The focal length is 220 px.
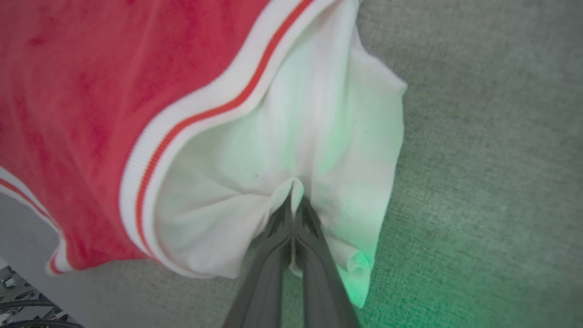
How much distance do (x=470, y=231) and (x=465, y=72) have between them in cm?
5.6

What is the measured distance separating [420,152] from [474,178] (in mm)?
20

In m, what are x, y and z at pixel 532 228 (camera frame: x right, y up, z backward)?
(0.082, -0.022, -0.073)

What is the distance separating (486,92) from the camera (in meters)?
0.074

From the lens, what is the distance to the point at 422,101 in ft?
0.255

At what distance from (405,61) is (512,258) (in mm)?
79

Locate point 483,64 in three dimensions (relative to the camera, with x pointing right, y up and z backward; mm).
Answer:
(66, 34, -75)

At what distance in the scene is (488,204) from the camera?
3.02 inches

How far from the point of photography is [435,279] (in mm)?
83

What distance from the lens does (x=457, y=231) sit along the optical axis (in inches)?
3.18

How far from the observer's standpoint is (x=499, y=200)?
7.5 centimetres

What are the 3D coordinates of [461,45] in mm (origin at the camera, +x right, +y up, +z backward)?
(59, 41, -76)

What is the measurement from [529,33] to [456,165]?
0.053 metres

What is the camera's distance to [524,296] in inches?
2.94

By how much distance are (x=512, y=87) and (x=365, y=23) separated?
54 mm

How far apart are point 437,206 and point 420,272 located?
0.026 m

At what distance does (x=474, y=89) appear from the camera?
75mm

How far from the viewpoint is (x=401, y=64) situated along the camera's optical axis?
0.079 meters
